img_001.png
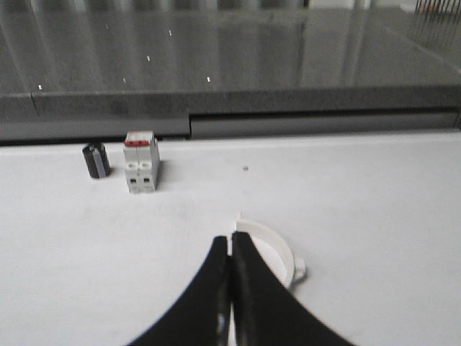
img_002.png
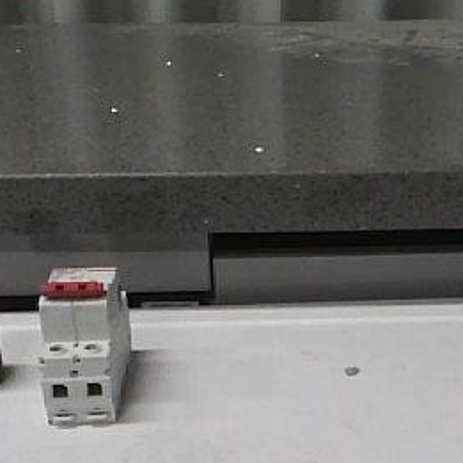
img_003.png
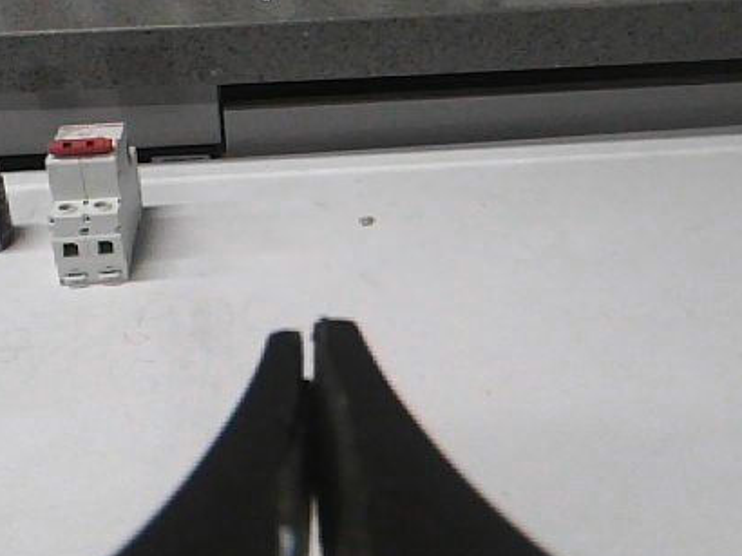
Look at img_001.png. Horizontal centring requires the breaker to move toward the right.
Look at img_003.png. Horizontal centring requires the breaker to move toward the right.
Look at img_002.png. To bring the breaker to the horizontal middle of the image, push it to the right.
